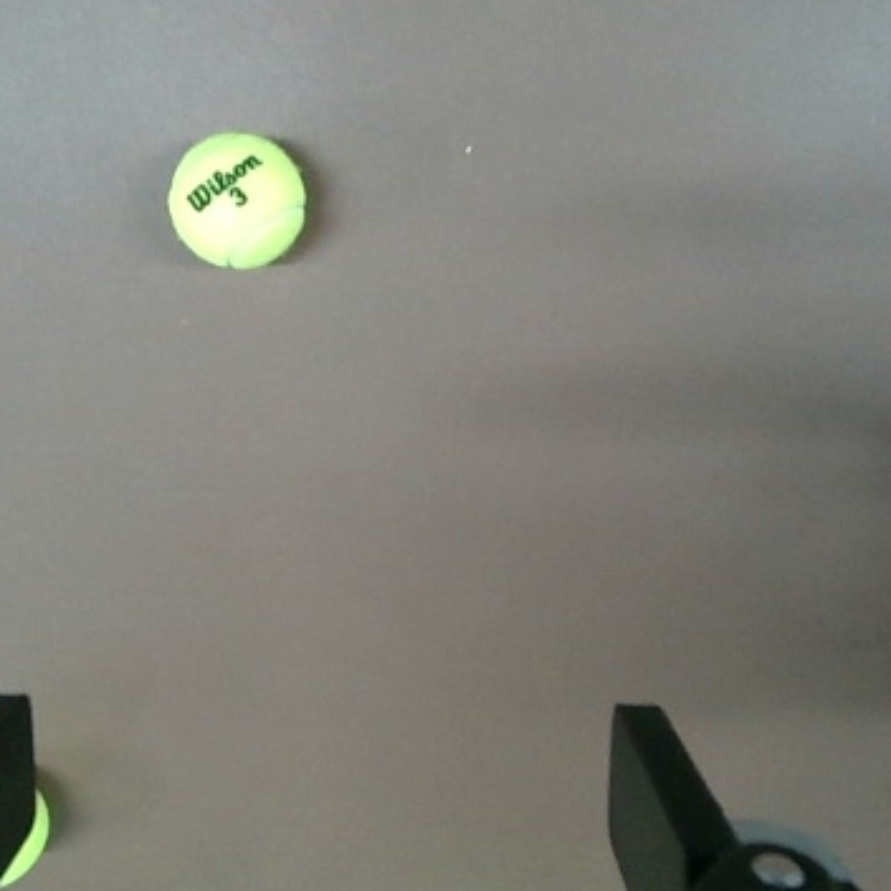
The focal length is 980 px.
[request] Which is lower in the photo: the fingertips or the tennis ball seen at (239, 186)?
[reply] the fingertips
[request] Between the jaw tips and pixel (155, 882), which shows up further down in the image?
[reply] pixel (155, 882)
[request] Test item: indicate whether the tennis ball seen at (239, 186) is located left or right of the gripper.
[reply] left
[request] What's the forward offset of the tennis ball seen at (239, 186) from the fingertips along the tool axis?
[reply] approximately 327 mm
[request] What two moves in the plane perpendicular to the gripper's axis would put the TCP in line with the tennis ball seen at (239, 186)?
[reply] left by 61 mm; up by 133 mm
